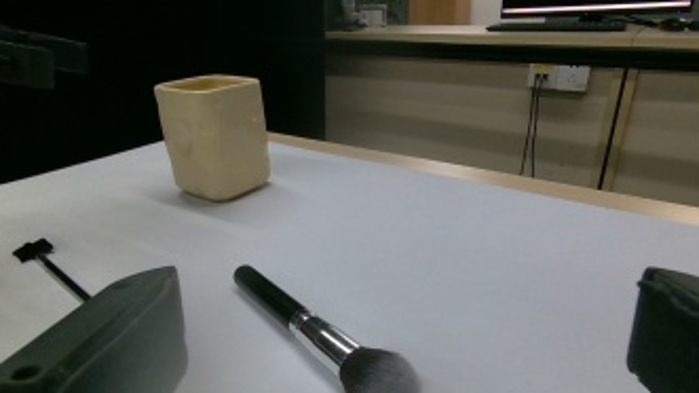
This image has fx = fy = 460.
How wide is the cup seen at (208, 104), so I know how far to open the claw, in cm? about 9.7 cm
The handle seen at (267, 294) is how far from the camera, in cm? about 29.0 cm
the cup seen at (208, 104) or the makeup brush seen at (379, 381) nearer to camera the makeup brush
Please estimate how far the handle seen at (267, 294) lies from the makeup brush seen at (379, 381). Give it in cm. about 11.1 cm
